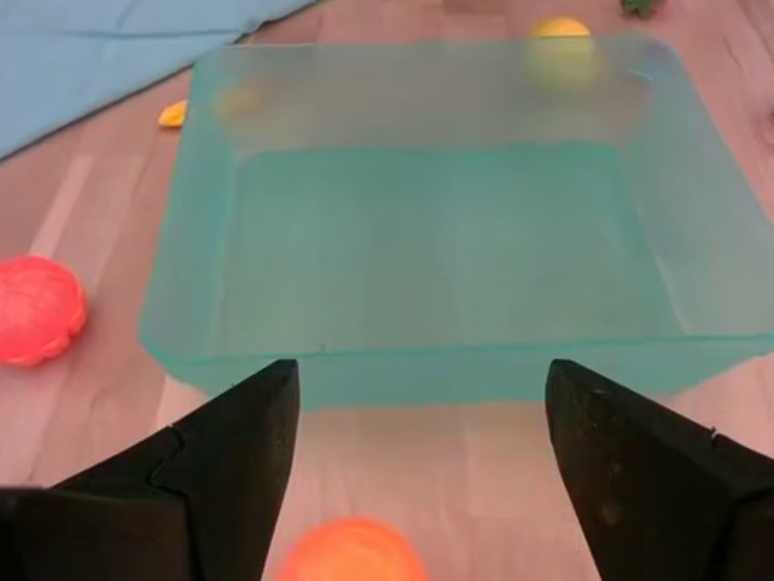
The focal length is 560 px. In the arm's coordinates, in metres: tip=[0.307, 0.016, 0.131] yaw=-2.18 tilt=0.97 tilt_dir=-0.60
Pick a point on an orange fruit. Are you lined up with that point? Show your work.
Orange fruit: at (351, 554)
Where the gripper would land if lowered straight down: (405, 537)
Offset right in the image ~ -0.020 m
Offset up in the image ~ -0.014 m
Image right, in the arm's axes = (cos(yaw), sin(yaw)) = (cos(-2.18), sin(-2.18)) = (-0.572, -0.820)
Image up, in the arm's axes = (-sin(yaw), cos(yaw)) = (0.820, -0.572)
Move = offset right * image right + offset up * image up = -0.020 * (-0.572, -0.820) + (-0.014) * (0.820, -0.572) = (0.000, 0.024) m
Target = tip + move = (0.307, 0.016) + (0.000, 0.024) = (0.307, 0.040) m
Length of the move = sqrt(0.000**2 + 0.024**2) = 0.024 m
Lined up (within 0.02 m)? 0.024 >= 0.02, so no
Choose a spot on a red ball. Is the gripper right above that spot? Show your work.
Red ball: at (23, 310)
Where the gripper would land if lowered straight down: (405, 537)
Offset right in the image ~ -0.167 m
Offset up in the image ~ 0.084 m
Image right, in the arm's axes = (cos(yaw), sin(yaw)) = (cos(-2.18), sin(-2.18)) = (-0.572, -0.820)
Image up, in the arm's axes = (-sin(yaw), cos(yaw)) = (0.820, -0.572)
Move = offset right * image right + offset up * image up = -0.167 * (-0.572, -0.820) + 0.084 * (0.820, -0.572) = (0.164, 0.089) m
Target = tip + move = (0.307, 0.016) + (0.164, 0.089) = (0.471, 0.105) m
Length of the move = sqrt(0.164**2 + 0.089**2) = 0.187 m
Lined up (within 0.02 m)? 0.187 >= 0.02, so no
